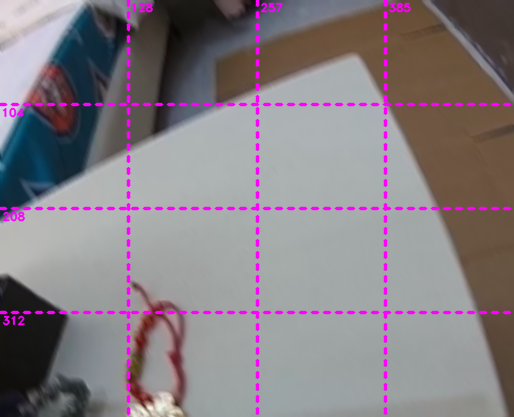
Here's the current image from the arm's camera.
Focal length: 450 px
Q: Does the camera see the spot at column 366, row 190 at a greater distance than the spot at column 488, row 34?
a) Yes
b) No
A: b) No
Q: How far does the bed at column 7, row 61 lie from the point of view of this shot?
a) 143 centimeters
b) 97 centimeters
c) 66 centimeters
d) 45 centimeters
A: b) 97 centimeters
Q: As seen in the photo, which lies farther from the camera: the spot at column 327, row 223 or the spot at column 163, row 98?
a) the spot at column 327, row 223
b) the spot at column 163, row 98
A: b) the spot at column 163, row 98
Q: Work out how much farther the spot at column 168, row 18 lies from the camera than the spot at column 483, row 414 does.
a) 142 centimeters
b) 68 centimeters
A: a) 142 centimeters
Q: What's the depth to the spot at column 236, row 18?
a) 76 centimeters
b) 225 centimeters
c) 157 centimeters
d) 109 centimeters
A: c) 157 centimeters
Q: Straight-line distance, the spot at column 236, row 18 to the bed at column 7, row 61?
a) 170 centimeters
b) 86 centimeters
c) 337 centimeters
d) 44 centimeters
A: b) 86 centimeters
